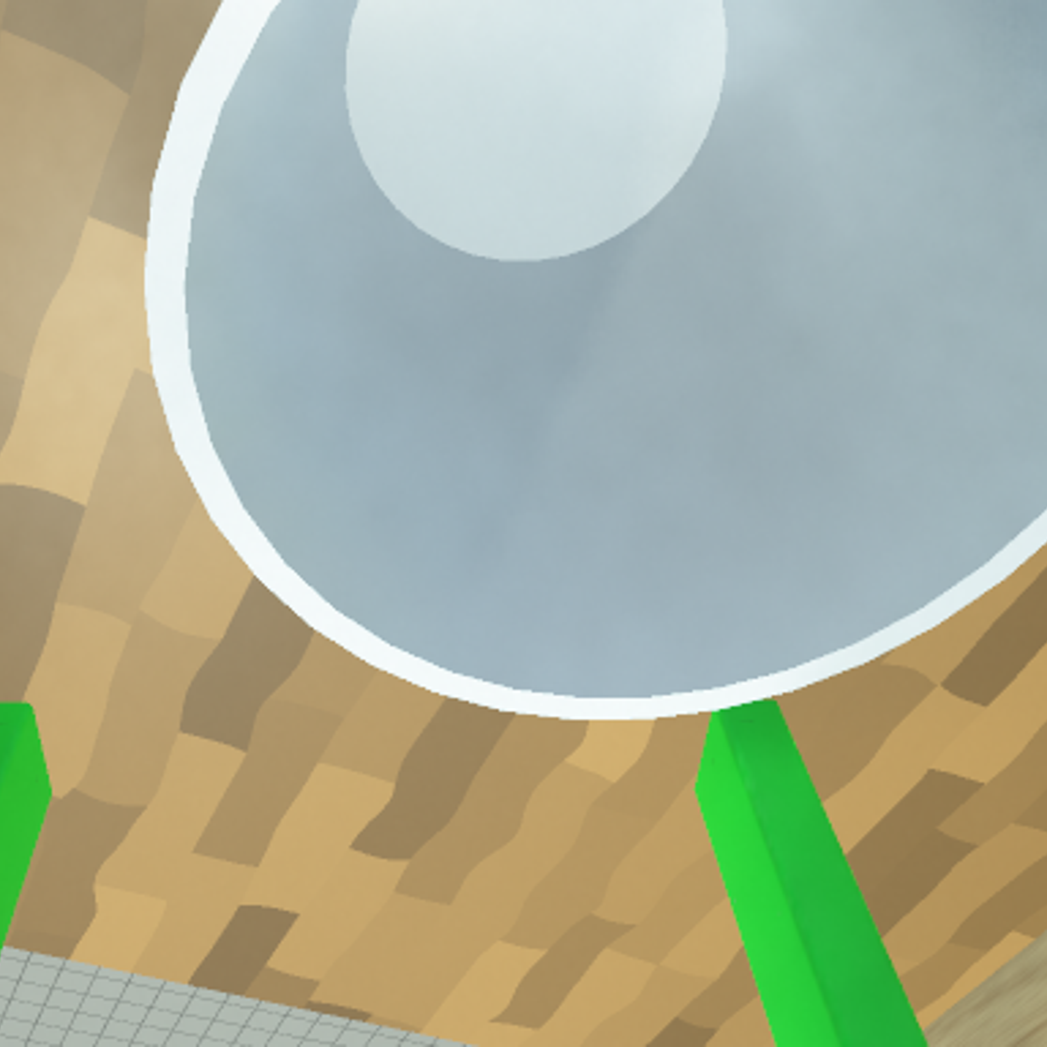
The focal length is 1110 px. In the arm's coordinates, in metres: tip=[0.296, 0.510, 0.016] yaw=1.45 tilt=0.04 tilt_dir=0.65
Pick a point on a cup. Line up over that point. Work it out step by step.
Cup: pixel (633, 328)
Spot straight below the gripper: (362, 399)
Error right in the picture ≈ 0.037 m
Error up in the picture ≈ 0.025 m
Picture right, in the arm's axes = (cos(yaw), sin(yaw)) = (cos(1.45), sin(1.45)) = (0.121, 0.993)
Picture up, in the arm's axes = (-sin(yaw), cos(yaw)) = (-0.993, 0.121)
Move = error right × picture right + error up × picture up = 0.037 × (0.121, 0.993) + 0.025 × (-0.993, 0.121) = (-0.020, 0.040) m
New position = tip + move = (0.296, 0.510) + (-0.020, 0.040) = (0.276, 0.550) m
Length of the move = √((-0.020)² + 0.040²) = 0.045 m
Already lined up (within 0.02 m)? 0.045 ≥ 0.02, so no
